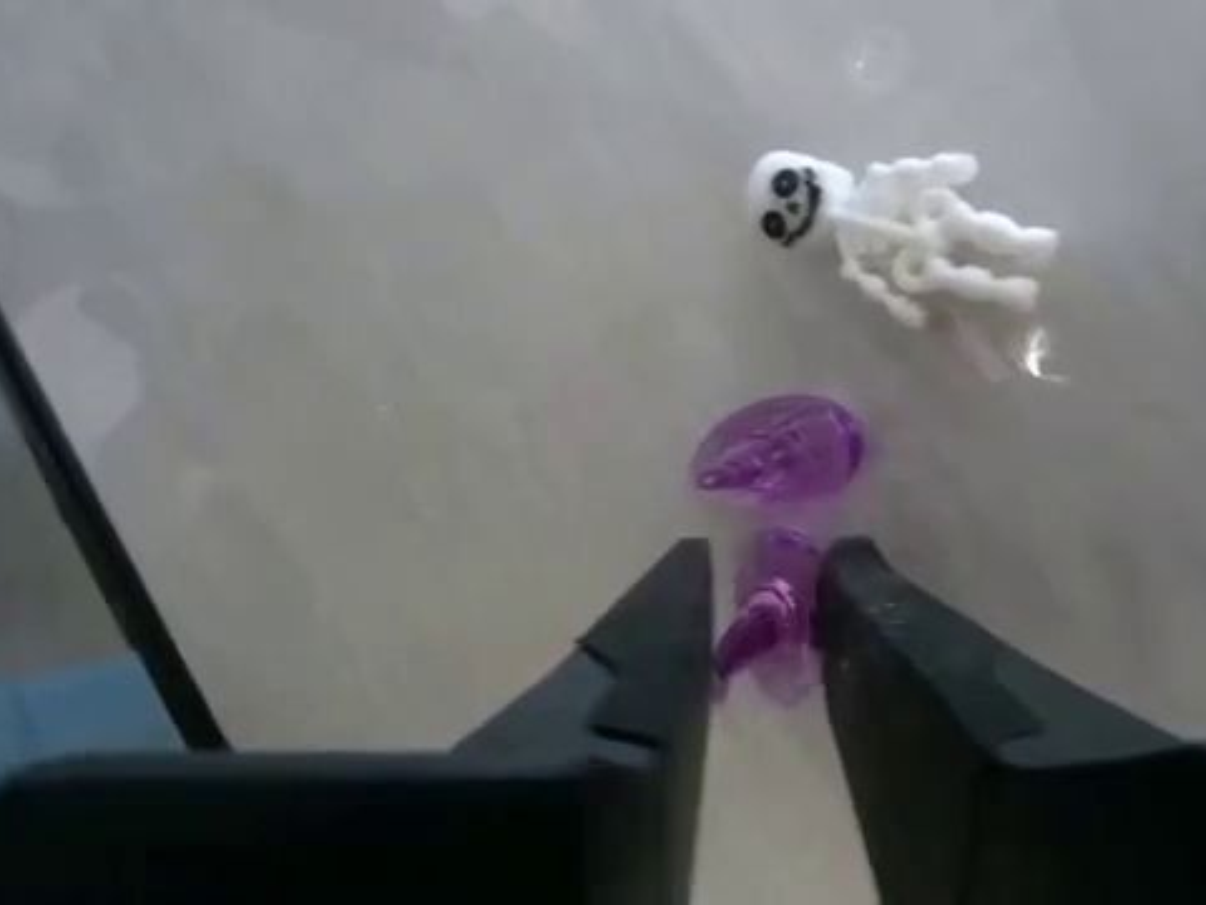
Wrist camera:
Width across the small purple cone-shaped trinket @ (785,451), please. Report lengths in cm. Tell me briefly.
My estimate is 1.3cm.
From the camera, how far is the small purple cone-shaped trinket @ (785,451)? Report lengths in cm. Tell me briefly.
About 10.3cm from the camera.
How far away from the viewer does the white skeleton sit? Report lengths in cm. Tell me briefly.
I'd estimate 8.8cm.
